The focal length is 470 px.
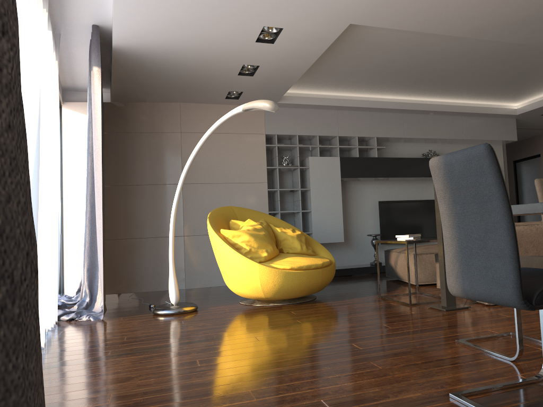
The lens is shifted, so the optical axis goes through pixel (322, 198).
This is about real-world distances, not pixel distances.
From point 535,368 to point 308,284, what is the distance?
2.48 m

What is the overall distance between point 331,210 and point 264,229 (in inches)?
91.8

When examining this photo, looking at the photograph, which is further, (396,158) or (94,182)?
(396,158)

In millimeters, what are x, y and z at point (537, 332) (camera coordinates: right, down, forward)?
(1328, 825, 2889)

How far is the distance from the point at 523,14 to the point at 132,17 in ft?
10.9

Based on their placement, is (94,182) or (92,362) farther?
(94,182)

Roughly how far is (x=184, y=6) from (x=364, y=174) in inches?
160

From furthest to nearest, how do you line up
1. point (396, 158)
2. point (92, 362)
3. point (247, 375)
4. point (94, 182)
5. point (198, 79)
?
point (396, 158), point (198, 79), point (94, 182), point (92, 362), point (247, 375)

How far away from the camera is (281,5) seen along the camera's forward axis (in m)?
3.72

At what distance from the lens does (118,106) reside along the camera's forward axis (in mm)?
6147

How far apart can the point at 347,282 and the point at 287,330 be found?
9.33 feet

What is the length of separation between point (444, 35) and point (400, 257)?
256 cm

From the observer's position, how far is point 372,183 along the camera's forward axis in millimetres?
7625

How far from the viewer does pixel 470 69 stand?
6.08 metres

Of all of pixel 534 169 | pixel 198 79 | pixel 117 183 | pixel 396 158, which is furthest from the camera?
pixel 534 169

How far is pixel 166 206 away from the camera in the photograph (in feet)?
20.2

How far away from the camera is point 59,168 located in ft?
14.2

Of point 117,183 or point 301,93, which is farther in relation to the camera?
point 301,93

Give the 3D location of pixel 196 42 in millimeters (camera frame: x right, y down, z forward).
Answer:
(-1182, -1464, 4370)

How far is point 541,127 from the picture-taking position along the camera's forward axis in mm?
9215

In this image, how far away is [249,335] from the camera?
319 centimetres

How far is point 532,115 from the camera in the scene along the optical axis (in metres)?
8.10

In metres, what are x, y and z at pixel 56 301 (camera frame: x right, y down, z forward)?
(-2.29, 0.88, 4.01)
